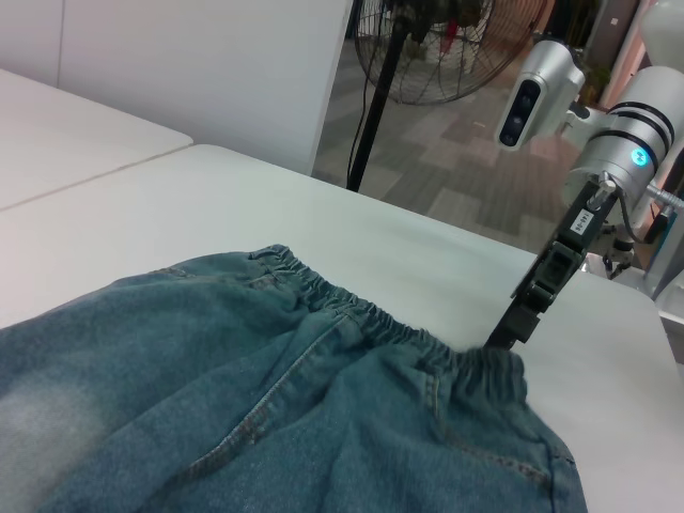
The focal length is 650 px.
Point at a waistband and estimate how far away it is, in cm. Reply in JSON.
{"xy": [471, 370], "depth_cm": 44.2}
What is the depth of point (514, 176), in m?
3.545
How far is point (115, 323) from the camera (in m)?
0.375
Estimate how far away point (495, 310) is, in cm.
59.8
